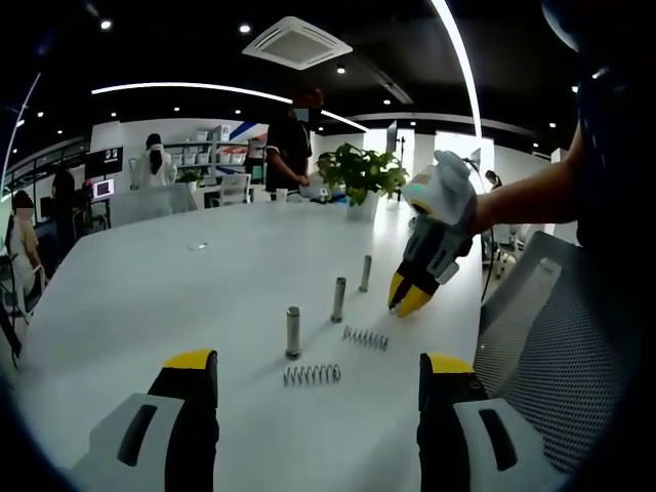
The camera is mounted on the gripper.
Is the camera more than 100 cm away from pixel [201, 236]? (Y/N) N.
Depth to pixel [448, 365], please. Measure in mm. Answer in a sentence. From the lens, pixel [448, 365] is about 83 mm away.
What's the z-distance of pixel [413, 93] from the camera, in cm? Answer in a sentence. Seen from the camera, pixel [413, 93] lies at a depth of 345.8 cm.
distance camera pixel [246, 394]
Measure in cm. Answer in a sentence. From where the picture was taken, pixel [246, 394] is about 15.2 cm away.
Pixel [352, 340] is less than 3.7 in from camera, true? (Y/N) N.
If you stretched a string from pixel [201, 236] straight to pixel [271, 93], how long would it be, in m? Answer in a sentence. The Euclidean distance from pixel [201, 236] to pixel [271, 93] measures 4.427 m.
